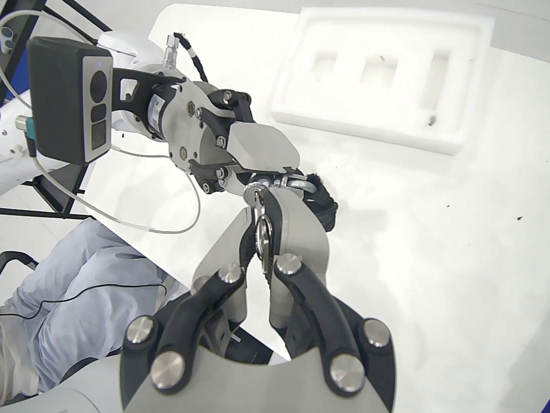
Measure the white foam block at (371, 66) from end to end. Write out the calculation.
True size ≈ 30.3 cm
Opposite edges: (289, 51), (478, 87)
Apparent size = sqrt((478 - 289)^2 + (87 - 51)^2) = 192 px
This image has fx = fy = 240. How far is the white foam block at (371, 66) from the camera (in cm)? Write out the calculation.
Depth = focal length * true size / apparent size = 240 * 30.3 / 192 = 37.9 cm
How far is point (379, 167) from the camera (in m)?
0.387
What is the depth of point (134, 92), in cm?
20.9
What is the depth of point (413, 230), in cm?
35.8
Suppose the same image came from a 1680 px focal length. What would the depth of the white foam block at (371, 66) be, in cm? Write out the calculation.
Depth = focal length * true size / apparent size = 1680 * 30.3 / 192 = 265.1 cm
